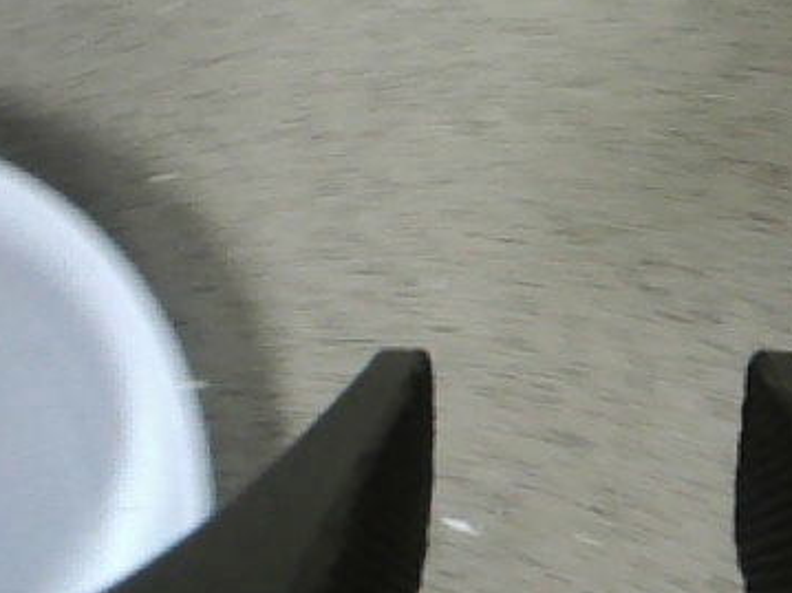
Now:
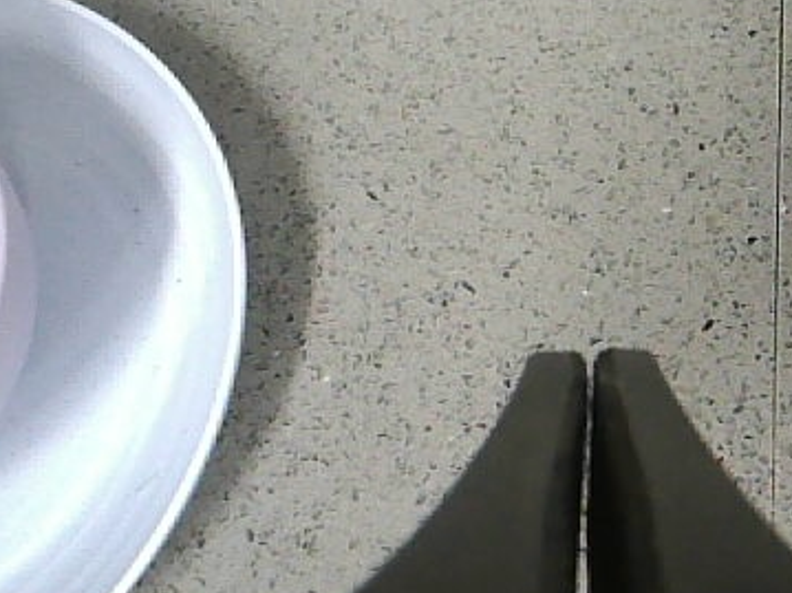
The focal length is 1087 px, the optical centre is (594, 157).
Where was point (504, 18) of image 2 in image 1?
[536, 196]
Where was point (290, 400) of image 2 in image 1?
out of view
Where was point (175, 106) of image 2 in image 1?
[153, 324]
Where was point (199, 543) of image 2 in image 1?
out of view
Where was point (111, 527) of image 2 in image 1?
out of view
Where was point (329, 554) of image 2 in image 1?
out of view
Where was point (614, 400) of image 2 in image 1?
on the gripper
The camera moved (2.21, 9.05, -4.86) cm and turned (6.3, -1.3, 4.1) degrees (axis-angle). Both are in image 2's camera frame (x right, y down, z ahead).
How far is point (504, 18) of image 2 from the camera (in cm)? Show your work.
Match in image 1: (536, 196)
Lens distortion: small
With the camera's turn undone = (536, 196) rotated by (-6.3, 1.3, -4.1) degrees = (568, 320)
Shift in y = 320 - 18 = 302 px
Pixels from centre = 320 - 157 = 163 px
Depth = (focal length * move down - pixels from centre * move ahead) / shift = (1087 * 9.05 - 163 * (-4.86)) / 302 = (9837.35 - (-792.18)) / 302 = 10629.53 / 302 = 35.2 cm
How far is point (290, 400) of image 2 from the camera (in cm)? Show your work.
Match in image 1: out of view, so can't triangulate
Depth by eye: about 29.8 cm
